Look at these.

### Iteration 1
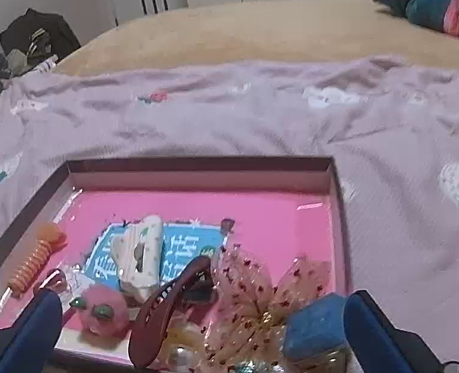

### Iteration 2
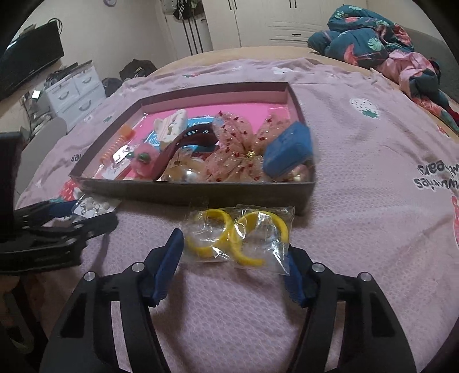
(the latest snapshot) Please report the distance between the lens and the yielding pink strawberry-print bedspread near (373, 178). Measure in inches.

Roughly 5.4 inches from the viewpoint.


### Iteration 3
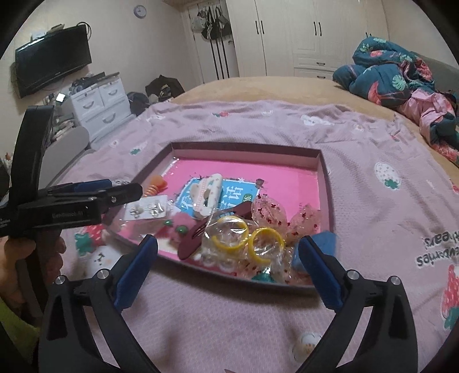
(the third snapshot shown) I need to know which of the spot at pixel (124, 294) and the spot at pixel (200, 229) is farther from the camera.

The spot at pixel (200, 229) lies farther out.

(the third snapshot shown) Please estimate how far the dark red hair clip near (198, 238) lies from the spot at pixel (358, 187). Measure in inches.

Roughly 9.7 inches.

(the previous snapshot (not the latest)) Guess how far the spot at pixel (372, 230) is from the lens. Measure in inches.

4.1 inches or so.

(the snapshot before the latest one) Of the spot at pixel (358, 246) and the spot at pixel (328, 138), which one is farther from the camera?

The spot at pixel (328, 138), by depth.

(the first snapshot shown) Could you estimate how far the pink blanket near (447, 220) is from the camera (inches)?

Around 11.5 inches.

